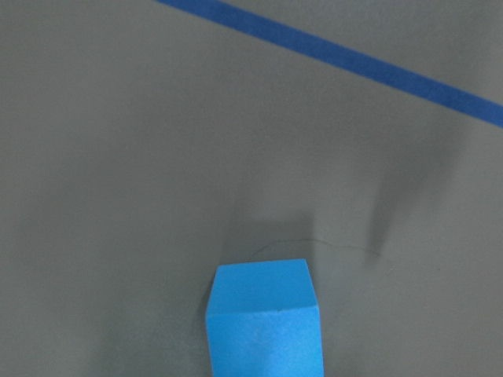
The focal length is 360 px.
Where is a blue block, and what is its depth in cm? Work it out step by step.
Position in the image: (262, 312)
Edges: (206, 325), (319, 317)
Size in the image = sqrt((319 - 206)^2 + (325 - 317)^2) = 113 px
True size ≈ 4.9 cm
Depth = focal length * true size / size in the image = 360 * 4.9 / 113 = 15.6 cm
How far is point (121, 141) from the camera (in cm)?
19.0
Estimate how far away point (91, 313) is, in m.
0.214
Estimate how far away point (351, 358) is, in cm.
21.8
